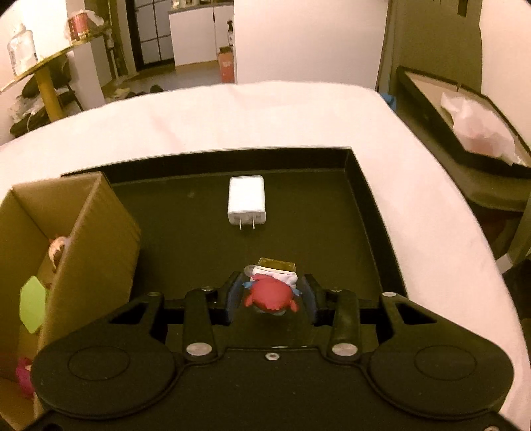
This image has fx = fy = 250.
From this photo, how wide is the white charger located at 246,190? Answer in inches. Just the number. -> 1.4
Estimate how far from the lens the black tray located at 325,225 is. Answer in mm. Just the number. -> 238
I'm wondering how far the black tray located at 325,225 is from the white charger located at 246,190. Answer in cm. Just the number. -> 8.4
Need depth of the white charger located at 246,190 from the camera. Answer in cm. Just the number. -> 24.0
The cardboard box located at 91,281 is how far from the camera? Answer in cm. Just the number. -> 13.0
